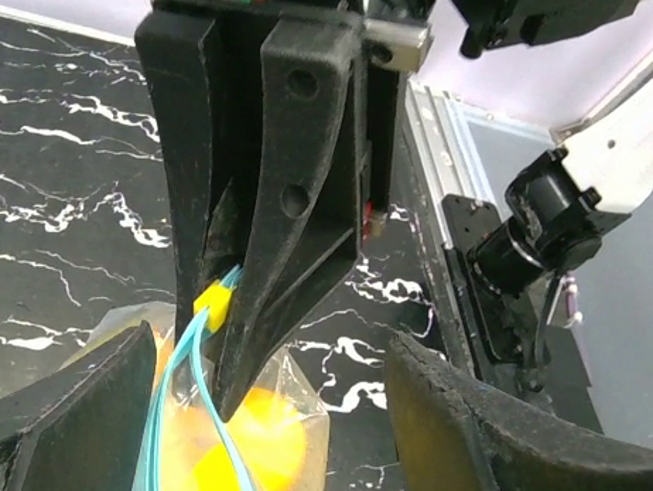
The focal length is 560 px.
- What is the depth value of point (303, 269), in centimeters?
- 18.4 centimeters
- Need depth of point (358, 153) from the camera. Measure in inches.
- 6.6 inches
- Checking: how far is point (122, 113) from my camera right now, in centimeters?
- 50.4 centimeters
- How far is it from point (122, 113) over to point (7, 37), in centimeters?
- 13.3 centimeters
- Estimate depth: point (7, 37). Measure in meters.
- 0.501 meters
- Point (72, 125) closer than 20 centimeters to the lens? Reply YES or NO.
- NO
